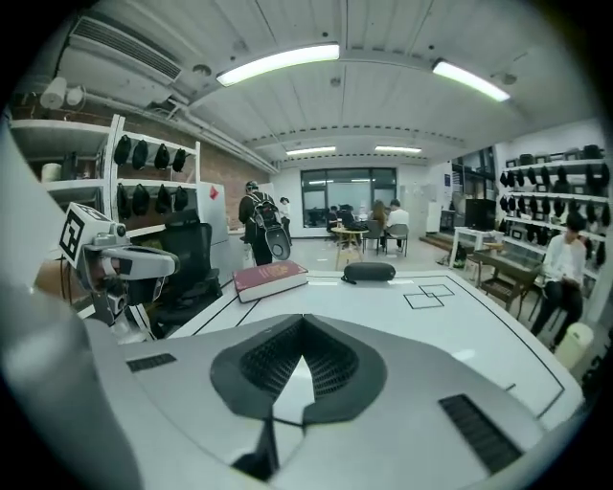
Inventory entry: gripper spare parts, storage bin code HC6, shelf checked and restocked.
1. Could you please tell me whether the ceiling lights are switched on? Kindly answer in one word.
Yes
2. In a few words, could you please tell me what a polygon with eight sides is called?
An octagon
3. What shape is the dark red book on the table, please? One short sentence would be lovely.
The book is rectangular.
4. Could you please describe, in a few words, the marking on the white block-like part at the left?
A black-and-white square marker pattern
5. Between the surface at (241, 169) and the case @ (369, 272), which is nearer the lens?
The case @ (369, 272).
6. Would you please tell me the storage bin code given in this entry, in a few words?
Bin code HC6
